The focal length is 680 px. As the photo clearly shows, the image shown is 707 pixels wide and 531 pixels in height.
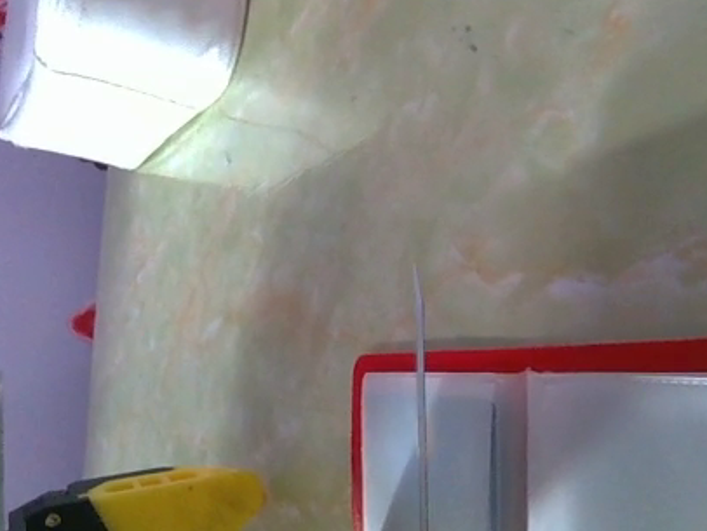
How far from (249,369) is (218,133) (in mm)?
143

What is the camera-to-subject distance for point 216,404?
0.331m

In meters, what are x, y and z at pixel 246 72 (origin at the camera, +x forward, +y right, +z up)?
(0.355, -0.053, 0.096)

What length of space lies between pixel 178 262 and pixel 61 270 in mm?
326

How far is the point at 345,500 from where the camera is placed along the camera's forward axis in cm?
21.9

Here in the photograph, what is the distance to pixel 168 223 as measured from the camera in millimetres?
443

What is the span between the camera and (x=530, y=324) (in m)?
0.159

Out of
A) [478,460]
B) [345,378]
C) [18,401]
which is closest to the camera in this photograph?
[478,460]

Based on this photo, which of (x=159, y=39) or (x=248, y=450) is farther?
(x=159, y=39)

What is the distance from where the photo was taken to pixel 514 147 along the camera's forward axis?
6.84 inches

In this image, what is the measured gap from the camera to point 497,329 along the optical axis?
0.555 ft

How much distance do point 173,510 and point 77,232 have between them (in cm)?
50.5

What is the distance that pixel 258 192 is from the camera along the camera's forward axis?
31.9 cm

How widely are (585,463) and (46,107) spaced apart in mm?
381

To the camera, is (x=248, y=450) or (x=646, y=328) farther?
(x=248, y=450)

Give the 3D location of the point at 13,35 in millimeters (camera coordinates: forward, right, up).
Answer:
(452, -210, 142)

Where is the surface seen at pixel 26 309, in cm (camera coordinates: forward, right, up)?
(66.6, -30.7, -4.3)

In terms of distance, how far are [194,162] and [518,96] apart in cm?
27.1

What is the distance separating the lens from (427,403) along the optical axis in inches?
6.84

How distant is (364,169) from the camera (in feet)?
0.782

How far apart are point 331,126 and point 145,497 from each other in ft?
0.508

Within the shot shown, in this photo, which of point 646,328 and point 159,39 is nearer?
point 646,328

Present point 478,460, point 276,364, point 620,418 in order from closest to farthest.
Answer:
1. point 620,418
2. point 478,460
3. point 276,364
